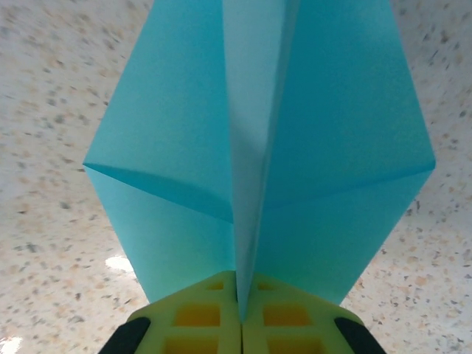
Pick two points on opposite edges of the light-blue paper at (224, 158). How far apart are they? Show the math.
Actual size ~ 9.7 cm
Edge pixels: (85, 158), (434, 158)
Size in pixels = 434 - 85 = 349 px
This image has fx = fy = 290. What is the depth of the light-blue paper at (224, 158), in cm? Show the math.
Distance from the camera = focal length * actual size / size in pixels = 290 * 9.7 / 349 = 8.1 cm
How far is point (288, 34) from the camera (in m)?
0.076
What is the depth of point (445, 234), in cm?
11.0
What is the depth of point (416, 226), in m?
0.110
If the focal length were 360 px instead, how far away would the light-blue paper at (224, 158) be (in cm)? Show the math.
Distance from the camera = focal length * actual size / size in pixels = 360 * 9.7 / 349 = 10.0 cm
